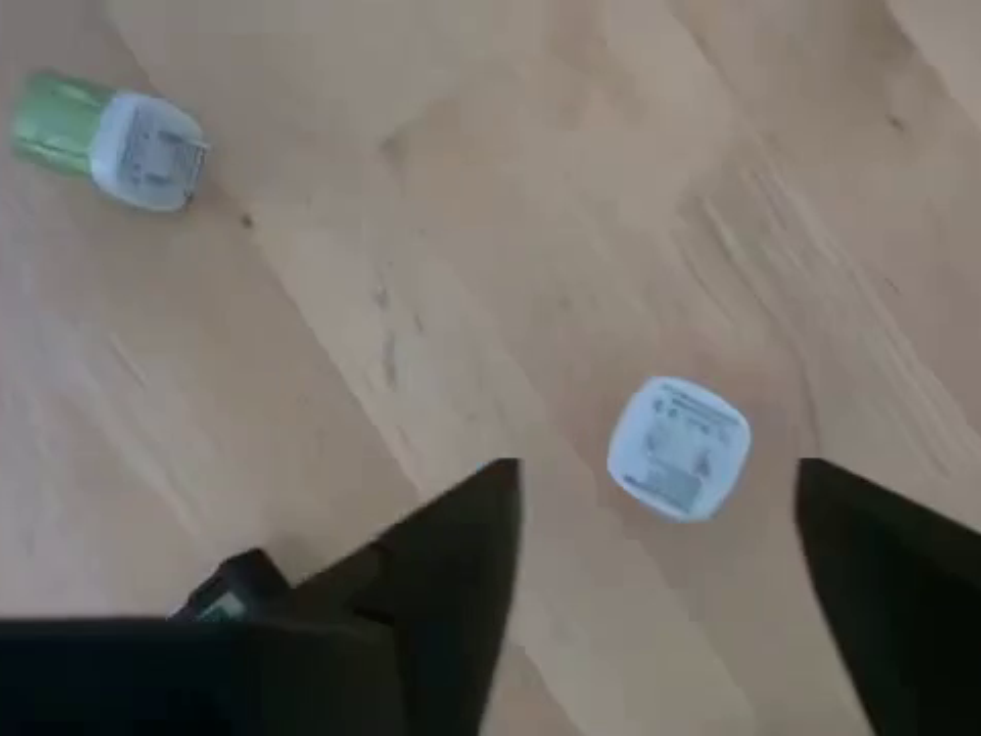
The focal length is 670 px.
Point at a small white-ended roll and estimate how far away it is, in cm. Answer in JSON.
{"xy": [679, 448], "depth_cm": 15.2}
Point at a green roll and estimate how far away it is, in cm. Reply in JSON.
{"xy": [60, 121], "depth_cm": 16.2}
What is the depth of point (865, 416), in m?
0.174
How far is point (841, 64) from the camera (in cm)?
17.2
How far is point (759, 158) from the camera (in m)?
0.175
